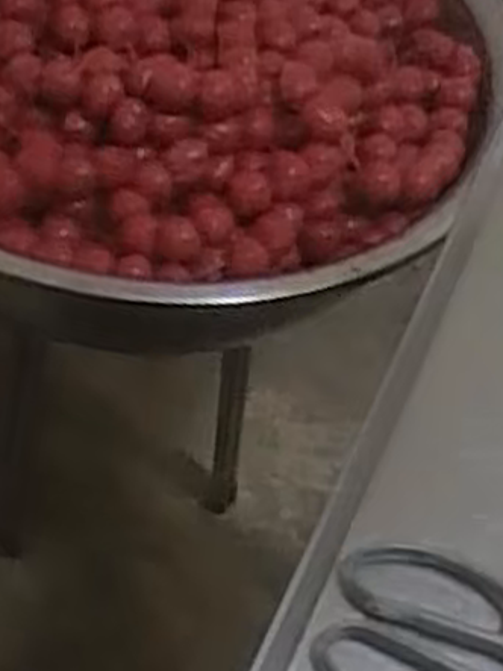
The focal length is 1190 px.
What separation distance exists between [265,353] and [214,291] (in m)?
0.641

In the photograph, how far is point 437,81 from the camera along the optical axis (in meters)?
1.041

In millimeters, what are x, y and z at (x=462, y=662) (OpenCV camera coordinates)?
(98, 153, 555)

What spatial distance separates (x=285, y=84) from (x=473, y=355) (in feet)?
0.962

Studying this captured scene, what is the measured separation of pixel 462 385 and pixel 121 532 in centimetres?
74.6

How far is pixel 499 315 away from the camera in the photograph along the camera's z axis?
0.763 meters

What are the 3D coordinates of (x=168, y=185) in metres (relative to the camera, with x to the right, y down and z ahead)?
(-0.062, -0.110, 0.885)

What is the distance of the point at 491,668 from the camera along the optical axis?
1.812 feet

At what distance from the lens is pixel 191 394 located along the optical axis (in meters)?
1.406

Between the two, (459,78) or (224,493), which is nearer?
(459,78)

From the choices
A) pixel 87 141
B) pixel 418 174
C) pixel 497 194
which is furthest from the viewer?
pixel 418 174

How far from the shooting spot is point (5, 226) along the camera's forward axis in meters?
0.856

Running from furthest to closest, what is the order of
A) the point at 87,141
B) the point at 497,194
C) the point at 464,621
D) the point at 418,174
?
1. the point at 418,174
2. the point at 87,141
3. the point at 497,194
4. the point at 464,621

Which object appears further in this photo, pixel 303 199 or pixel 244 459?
pixel 244 459

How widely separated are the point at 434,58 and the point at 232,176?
0.268m

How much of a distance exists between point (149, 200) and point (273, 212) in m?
0.098

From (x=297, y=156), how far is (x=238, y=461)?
0.586 meters

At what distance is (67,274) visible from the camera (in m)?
0.834

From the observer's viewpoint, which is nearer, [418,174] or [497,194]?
[497,194]

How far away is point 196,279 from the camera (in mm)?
874

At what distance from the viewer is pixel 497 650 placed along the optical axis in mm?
557

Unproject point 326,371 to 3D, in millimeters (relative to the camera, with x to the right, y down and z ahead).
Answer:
(90, 45, 1462)

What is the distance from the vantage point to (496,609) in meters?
0.571
